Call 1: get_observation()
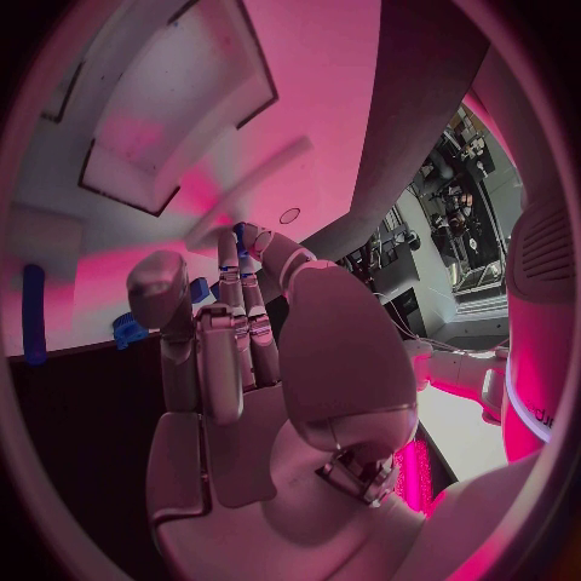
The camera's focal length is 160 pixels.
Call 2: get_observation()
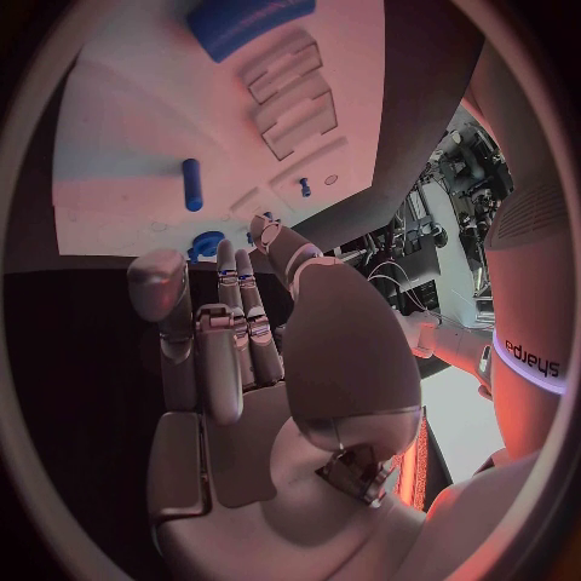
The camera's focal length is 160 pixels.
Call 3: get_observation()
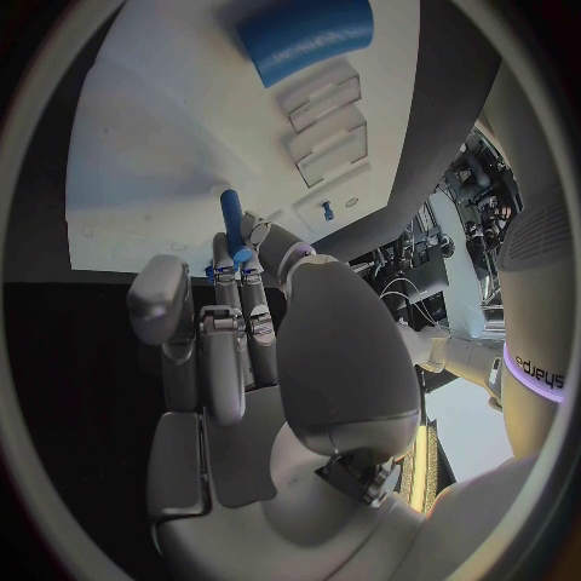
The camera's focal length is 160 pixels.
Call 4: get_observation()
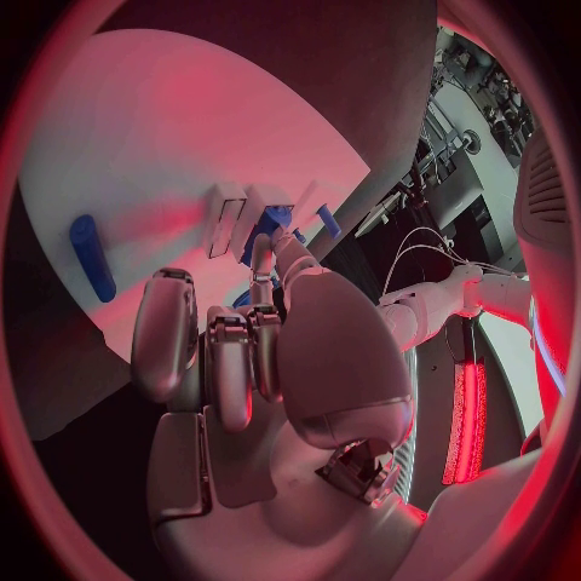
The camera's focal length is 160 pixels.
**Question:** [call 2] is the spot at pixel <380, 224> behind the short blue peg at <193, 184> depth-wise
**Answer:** Yes.

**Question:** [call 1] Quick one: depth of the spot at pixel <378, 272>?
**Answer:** It's about 138.8 cm away.

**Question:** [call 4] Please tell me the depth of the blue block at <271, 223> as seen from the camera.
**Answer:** It's 12.6 cm away.

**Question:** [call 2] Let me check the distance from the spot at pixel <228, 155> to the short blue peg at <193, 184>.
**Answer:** Around 5.0 cm, point to point.

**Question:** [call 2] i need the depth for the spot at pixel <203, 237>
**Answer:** Estimated at 24.6 cm.

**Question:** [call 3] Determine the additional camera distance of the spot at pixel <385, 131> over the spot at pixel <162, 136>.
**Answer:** The gap is 5.0 cm.

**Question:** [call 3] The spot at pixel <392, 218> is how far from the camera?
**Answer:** That's 38.9 cm.

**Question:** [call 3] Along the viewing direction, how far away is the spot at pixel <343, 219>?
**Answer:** It's 29.0 cm away.

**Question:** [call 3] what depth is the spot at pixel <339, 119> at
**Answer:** That's 9.4 cm.

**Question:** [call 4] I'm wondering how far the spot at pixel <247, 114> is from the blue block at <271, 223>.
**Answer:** They're about 6.8 cm apart.

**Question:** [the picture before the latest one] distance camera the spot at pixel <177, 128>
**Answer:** Maybe 7.4 cm.

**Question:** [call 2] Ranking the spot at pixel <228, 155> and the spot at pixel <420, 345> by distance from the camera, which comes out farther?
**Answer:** The spot at pixel <420, 345>, it's more distant.

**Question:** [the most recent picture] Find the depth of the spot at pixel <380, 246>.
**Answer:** 214.6 cm, roughly.

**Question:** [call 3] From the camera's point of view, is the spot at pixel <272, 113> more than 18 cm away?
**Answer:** No.

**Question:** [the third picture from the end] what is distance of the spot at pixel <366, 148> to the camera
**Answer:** Close to 18.2 cm.

